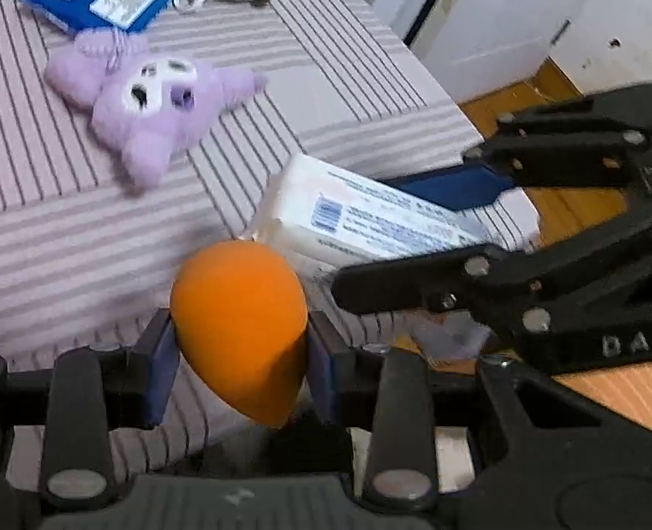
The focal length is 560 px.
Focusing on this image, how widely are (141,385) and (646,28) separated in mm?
1759

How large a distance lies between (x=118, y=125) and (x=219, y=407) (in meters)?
0.14

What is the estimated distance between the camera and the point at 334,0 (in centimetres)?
42.3

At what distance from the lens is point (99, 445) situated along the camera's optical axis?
0.07 metres

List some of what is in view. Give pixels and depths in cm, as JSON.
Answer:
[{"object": "orange sponge", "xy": [240, 327], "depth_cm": 13.6}]

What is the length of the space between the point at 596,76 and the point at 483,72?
0.50 m

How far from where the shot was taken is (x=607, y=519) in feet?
0.17

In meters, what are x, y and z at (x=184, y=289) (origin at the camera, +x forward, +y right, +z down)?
(0.142, -0.037, 0.007)

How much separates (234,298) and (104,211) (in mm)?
149

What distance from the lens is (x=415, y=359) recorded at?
0.345 ft

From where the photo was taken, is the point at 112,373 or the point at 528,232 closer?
the point at 112,373

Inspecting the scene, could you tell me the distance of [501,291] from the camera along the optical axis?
14.2cm

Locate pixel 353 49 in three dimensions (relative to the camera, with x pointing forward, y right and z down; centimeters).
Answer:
(39.6, 2.4, -16.1)

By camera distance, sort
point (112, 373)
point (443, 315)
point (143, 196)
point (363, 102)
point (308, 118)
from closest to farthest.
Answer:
point (112, 373) < point (443, 315) < point (143, 196) < point (308, 118) < point (363, 102)

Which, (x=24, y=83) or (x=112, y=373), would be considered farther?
(x=24, y=83)

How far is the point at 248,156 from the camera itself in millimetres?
307

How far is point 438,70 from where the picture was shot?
117.9 cm

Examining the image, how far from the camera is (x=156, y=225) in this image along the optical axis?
26.4cm
